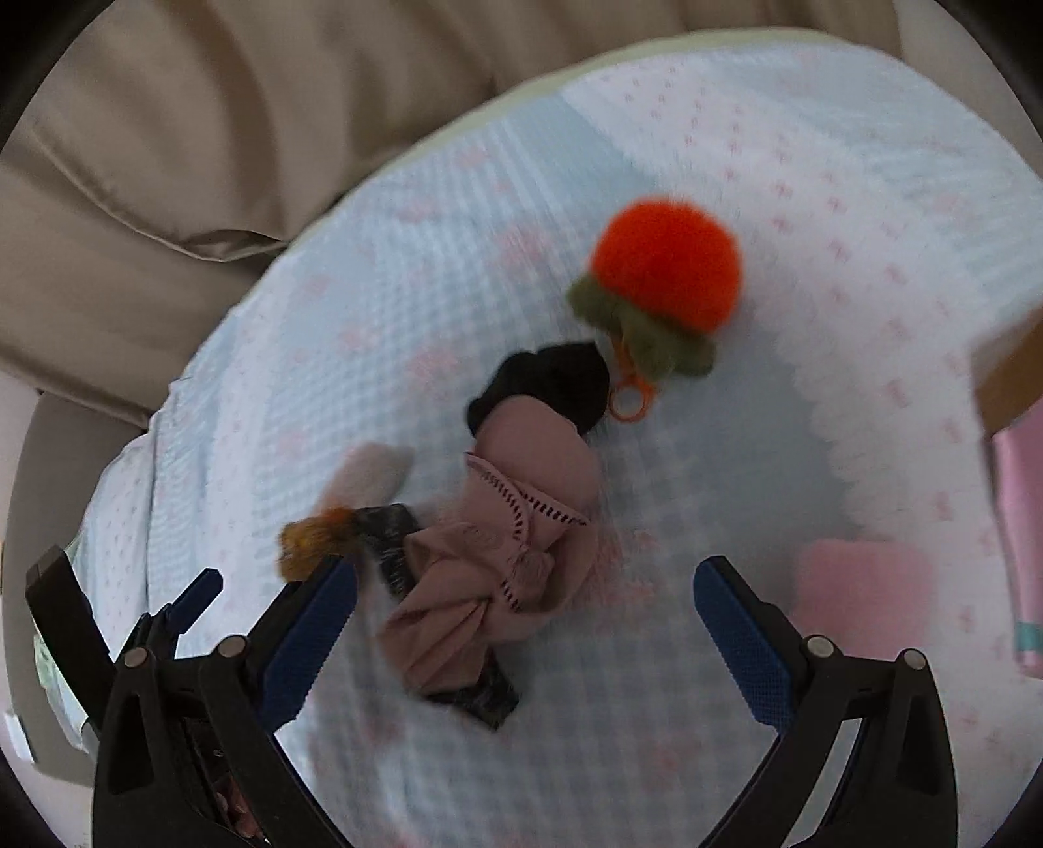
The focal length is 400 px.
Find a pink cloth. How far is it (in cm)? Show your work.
Location: (497, 569)
Edge pixels: (443, 523), (565, 604)
Apparent size = √((565 - 443)² + (604 - 523)²) = 146 px
True size ≈ 6.1 cm
Distance = focal length · true size / apparent size = 400 · 6.1 / 146 = 16.7 cm
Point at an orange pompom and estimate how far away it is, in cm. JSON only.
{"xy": [660, 254], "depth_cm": 15.0}
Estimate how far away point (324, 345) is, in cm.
33.0
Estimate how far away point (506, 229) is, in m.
0.266
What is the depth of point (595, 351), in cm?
19.4
